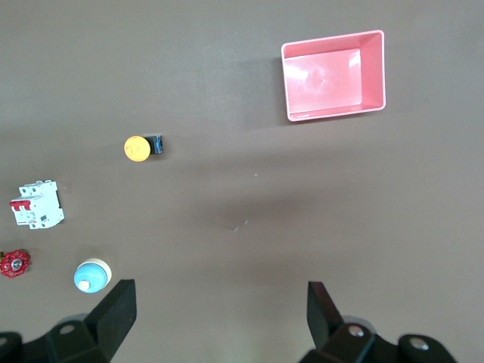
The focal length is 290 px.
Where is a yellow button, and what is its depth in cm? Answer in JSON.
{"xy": [137, 150], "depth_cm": 44.1}
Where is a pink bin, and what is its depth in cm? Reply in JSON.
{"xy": [333, 73], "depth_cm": 48.4}
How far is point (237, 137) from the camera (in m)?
0.512
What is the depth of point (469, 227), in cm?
54.7
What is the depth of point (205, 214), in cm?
54.7
